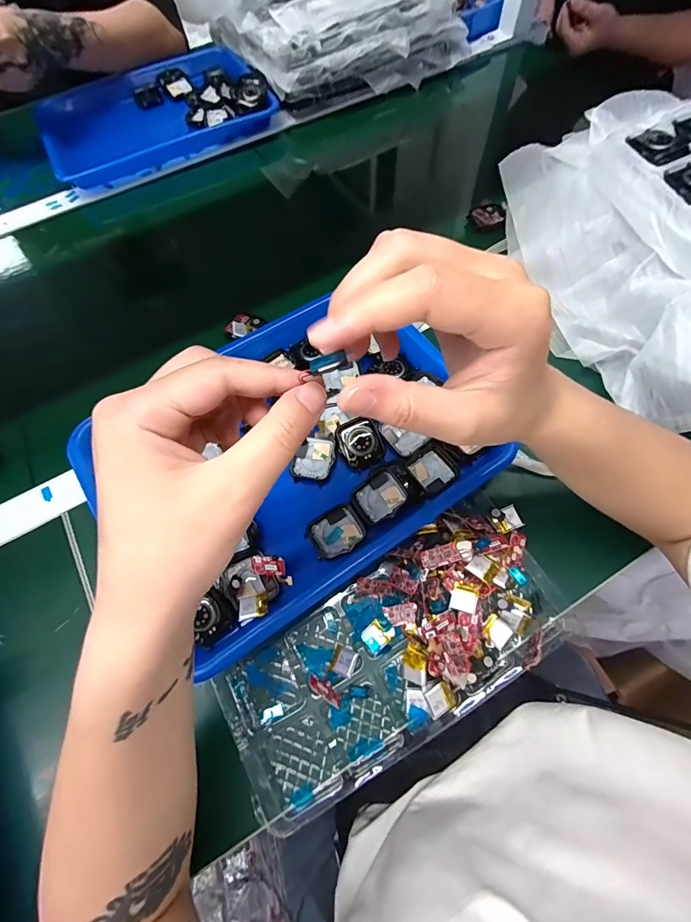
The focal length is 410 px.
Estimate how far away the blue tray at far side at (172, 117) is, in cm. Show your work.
Opposite edges: (47, 156), (267, 83)
Actual size ≈ 35.4 cm
Size in the image = √((267 - 47)² + (156 - 83)²) = 232 px
Depth = focal length × actual size / size in the image = 410 × 35.4 / 232 = 62.6 cm
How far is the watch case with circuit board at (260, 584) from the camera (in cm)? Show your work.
Opposite edges: (224, 594), (285, 563)
Actual size ≈ 5.3 cm
Size in the image = √((285 - 224)² + (594 - 563)²) = 68 px
Depth = focal length × actual size / size in the image = 410 × 5.3 / 68 = 32.0 cm
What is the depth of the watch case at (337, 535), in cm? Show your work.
Opposite edges: (314, 547), (361, 520)
Actual size ≈ 4.4 cm
Size in the image = √((361 - 314)² + (547 - 520)²) = 54 px
Depth = focal length × actual size / size in the image = 410 × 4.4 / 54 = 33.4 cm
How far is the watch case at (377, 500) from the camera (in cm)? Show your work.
Opposite edges: (362, 516), (400, 480)
Actual size ≈ 4.3 cm
Size in the image = √((400 - 362)² + (516 - 480)²) = 52 px
Depth = focal length × actual size / size in the image = 410 × 4.3 / 52 = 33.9 cm
